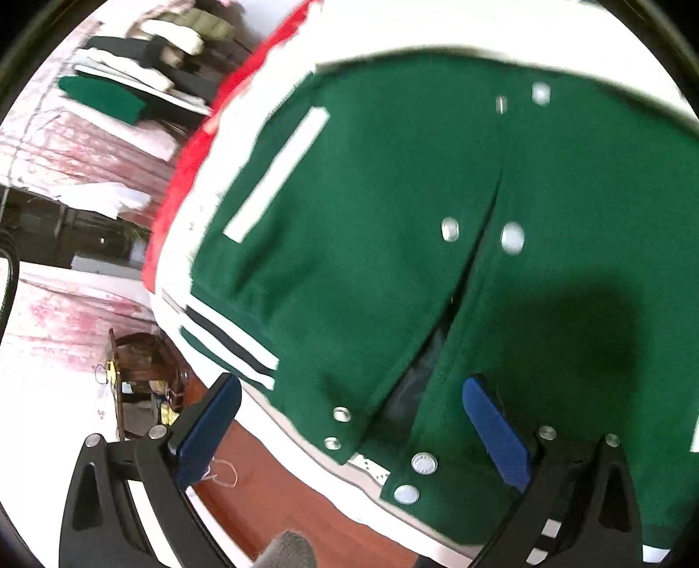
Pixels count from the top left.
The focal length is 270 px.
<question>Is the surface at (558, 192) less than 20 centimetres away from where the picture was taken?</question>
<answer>yes</answer>
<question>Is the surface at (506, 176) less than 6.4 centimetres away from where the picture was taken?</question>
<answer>no</answer>
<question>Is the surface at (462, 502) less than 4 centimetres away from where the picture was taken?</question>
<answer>no</answer>
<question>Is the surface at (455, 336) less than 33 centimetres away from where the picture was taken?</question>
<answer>yes</answer>
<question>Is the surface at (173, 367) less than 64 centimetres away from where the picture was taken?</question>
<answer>no</answer>
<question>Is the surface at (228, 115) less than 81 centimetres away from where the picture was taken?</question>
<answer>yes</answer>
